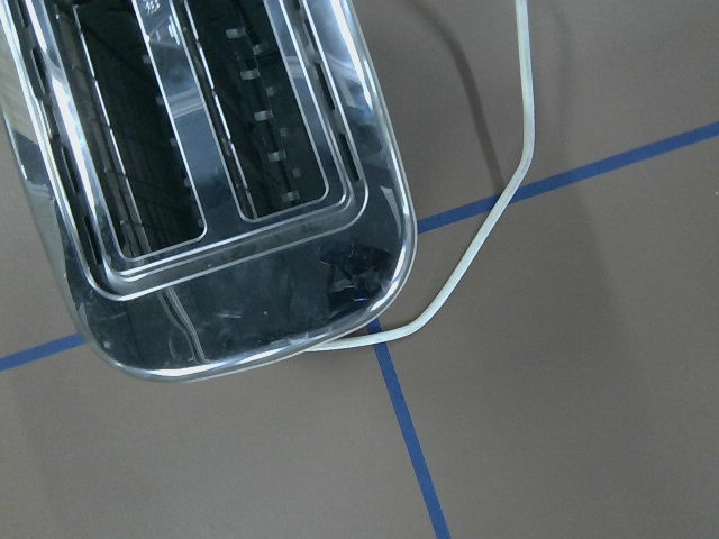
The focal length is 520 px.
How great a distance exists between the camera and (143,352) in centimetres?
21.6

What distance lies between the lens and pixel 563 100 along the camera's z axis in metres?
0.39

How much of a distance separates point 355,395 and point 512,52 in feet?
0.94

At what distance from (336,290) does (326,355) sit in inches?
7.54

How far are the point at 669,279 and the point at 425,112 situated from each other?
0.22 meters

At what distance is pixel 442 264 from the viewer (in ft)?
1.29

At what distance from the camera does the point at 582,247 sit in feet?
1.28

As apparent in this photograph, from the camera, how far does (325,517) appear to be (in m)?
0.39

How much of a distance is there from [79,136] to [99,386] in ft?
0.80

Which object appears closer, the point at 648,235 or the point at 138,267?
the point at 138,267

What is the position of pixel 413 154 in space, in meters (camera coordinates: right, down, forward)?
(0.041, -0.089, 0.396)

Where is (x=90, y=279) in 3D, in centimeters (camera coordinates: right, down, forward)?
(-11.3, 0.3, 21.8)

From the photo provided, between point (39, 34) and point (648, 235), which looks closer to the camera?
point (39, 34)

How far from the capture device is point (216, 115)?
0.23 meters

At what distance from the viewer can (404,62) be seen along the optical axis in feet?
1.30

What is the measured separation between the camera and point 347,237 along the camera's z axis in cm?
21.3

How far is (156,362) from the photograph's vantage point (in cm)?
21.6

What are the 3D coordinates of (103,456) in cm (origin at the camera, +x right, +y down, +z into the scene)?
(-19.7, 14.2, 40.0)

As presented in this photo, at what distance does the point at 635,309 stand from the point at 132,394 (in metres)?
0.39

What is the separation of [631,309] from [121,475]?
40.6 cm

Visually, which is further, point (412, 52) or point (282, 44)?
point (412, 52)
